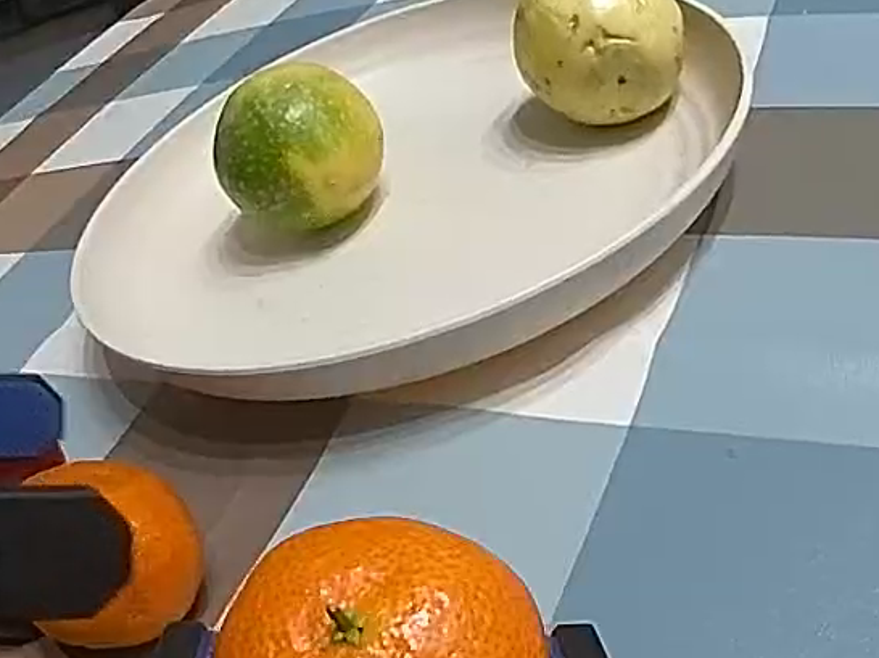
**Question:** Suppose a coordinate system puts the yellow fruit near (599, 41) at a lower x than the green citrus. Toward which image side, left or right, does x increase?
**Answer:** left

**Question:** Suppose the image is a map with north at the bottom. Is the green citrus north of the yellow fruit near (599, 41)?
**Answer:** yes

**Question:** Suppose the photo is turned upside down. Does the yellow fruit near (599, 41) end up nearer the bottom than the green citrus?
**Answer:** yes

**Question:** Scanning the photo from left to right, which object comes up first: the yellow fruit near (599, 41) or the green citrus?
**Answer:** the green citrus

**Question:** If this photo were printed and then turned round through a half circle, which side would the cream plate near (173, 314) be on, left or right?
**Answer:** right

